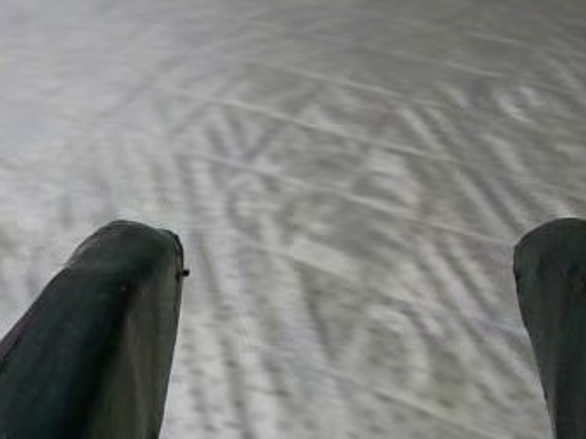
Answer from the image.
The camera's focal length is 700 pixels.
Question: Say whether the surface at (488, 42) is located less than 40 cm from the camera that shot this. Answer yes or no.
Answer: no

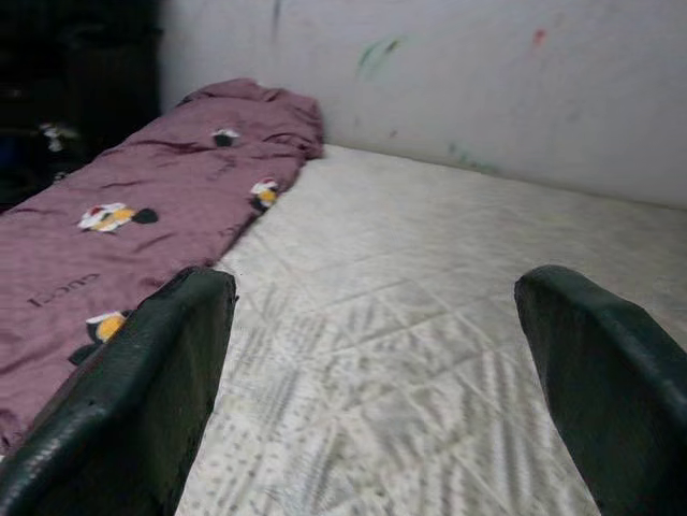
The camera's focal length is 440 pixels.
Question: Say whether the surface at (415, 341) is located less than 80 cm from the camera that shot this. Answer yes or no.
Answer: yes

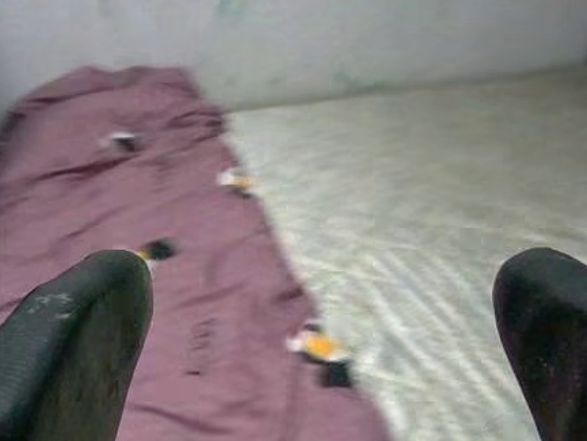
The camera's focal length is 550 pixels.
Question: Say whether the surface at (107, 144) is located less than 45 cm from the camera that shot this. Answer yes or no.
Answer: no

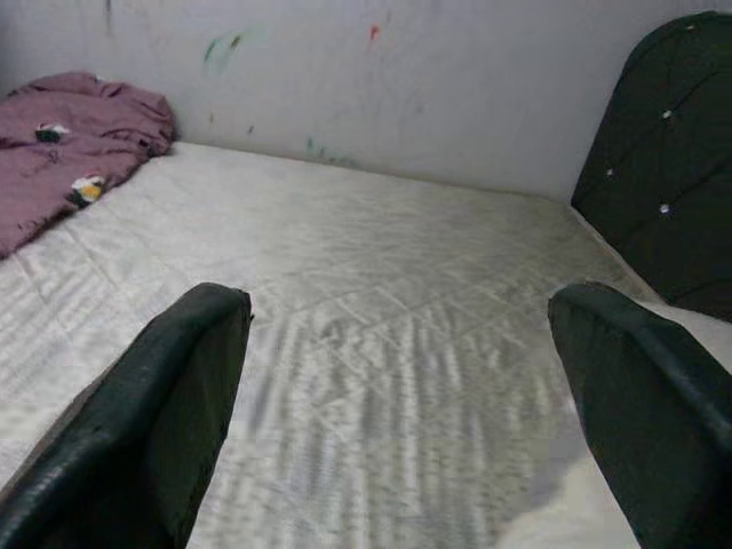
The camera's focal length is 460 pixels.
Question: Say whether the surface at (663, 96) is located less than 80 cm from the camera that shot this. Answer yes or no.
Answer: no

